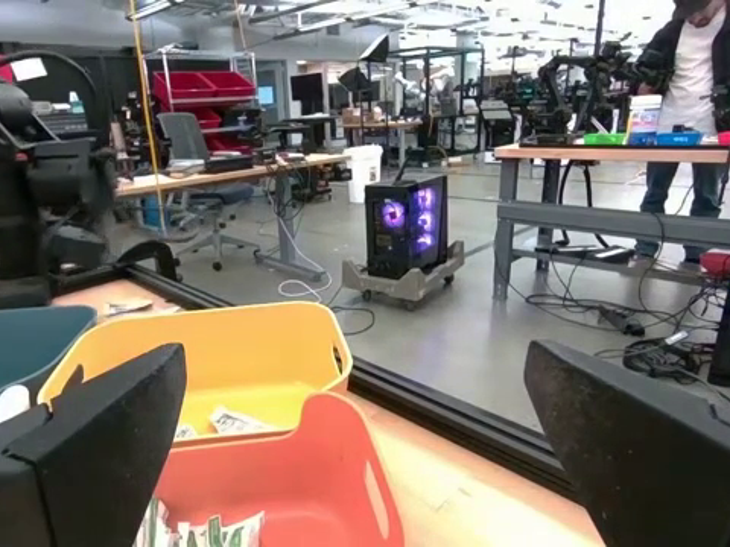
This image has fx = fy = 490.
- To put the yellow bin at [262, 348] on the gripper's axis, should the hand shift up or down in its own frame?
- Down
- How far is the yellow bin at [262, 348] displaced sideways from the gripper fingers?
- Left by 50 millimeters
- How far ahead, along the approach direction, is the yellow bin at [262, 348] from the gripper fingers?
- 294 millimeters
